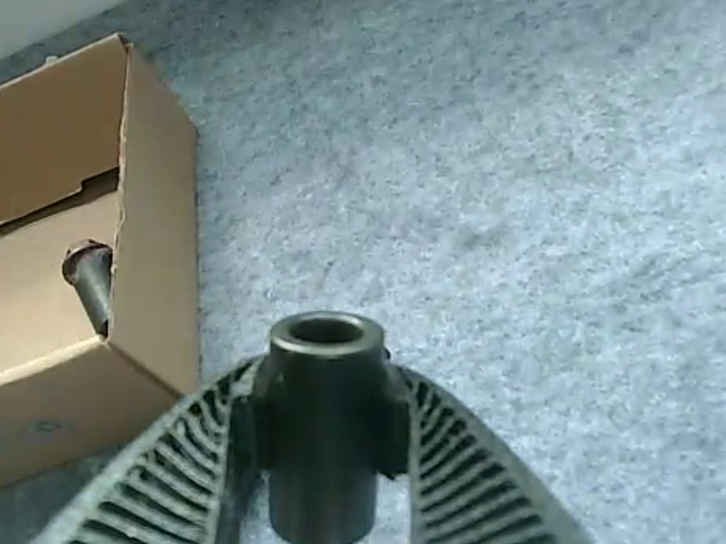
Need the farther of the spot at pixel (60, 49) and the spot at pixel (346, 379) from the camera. spot at pixel (60, 49)
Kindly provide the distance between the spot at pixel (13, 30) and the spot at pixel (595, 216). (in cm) 37.7
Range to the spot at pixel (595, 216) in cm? 22.1
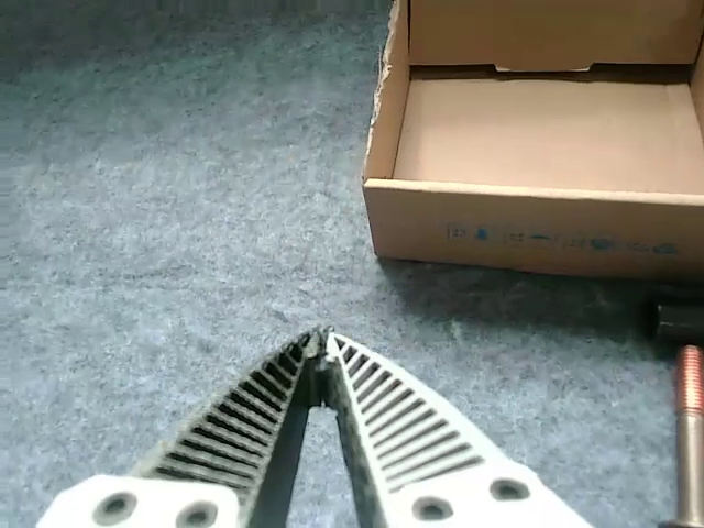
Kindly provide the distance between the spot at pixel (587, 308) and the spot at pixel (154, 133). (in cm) 25.8
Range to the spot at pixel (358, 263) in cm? 23.3
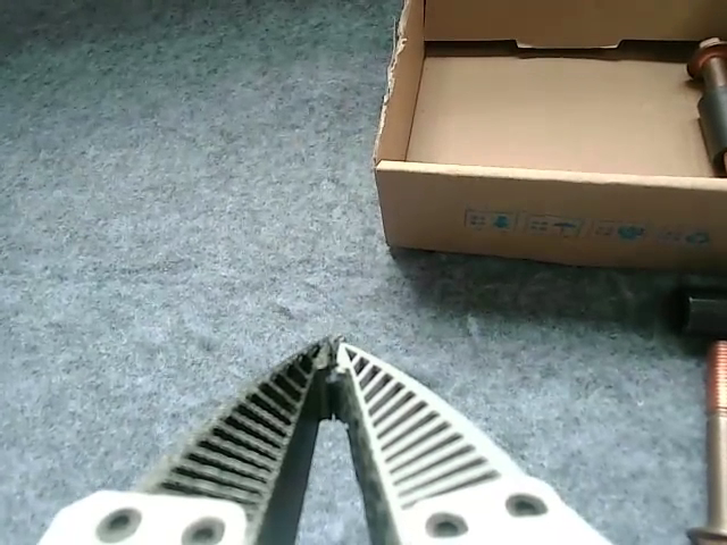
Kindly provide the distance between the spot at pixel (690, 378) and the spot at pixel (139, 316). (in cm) 22.0
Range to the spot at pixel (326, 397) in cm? 12.2
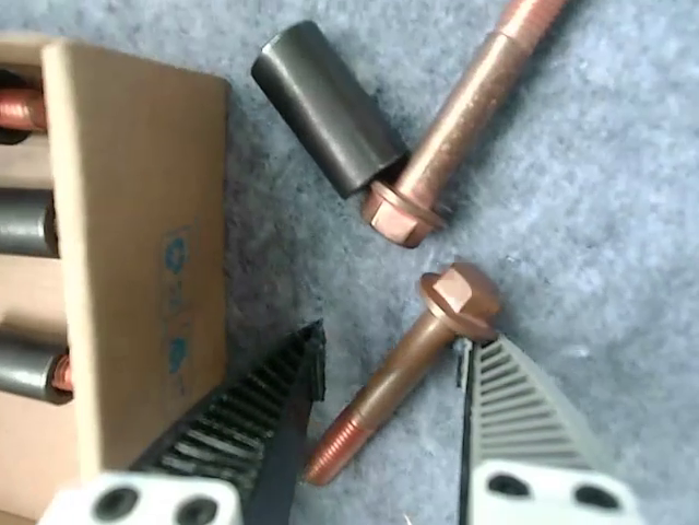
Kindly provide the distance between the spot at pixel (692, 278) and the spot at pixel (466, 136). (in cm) 6.0
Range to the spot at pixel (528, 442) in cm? 8.4
